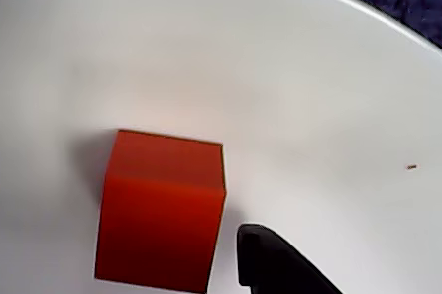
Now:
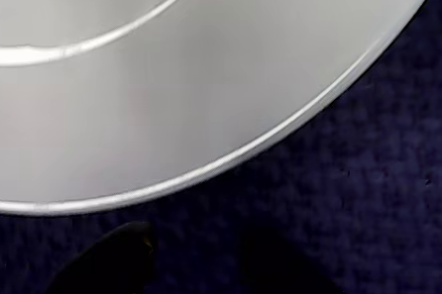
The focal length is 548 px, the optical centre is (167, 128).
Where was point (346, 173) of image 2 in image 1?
out of view
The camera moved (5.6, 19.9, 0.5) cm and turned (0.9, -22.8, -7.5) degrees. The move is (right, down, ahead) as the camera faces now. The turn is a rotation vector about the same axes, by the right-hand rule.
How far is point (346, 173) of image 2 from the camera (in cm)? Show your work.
Same point in image 1: out of view, so can't triangulate
Depth ≈ 12.1 cm
